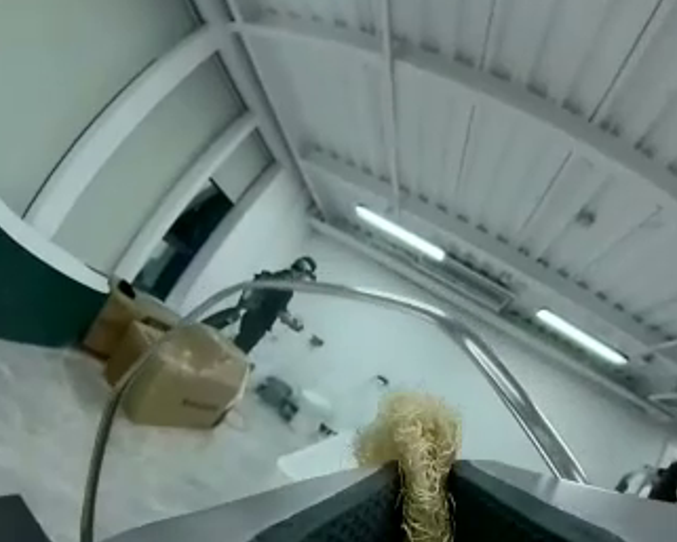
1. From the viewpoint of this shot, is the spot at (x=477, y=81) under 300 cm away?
yep
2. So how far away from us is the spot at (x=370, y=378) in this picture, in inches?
Depth: 169.3 in.
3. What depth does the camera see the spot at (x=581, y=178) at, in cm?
Approximately 181.4 cm.
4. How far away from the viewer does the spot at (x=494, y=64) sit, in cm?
Approximately 162.6 cm.
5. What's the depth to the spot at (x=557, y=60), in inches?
Maybe 51.9 in.
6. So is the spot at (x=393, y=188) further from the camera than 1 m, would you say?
yep
